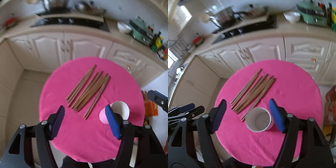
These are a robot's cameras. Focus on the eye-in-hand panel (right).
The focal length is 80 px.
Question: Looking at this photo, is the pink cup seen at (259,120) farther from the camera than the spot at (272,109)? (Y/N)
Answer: Y

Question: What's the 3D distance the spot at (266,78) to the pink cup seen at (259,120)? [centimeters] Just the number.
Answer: 21.4

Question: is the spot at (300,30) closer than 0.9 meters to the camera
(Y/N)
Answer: Y

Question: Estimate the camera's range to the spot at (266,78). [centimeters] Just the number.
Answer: 40.7

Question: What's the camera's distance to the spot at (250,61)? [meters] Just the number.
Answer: 0.836

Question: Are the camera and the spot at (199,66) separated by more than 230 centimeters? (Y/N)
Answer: N

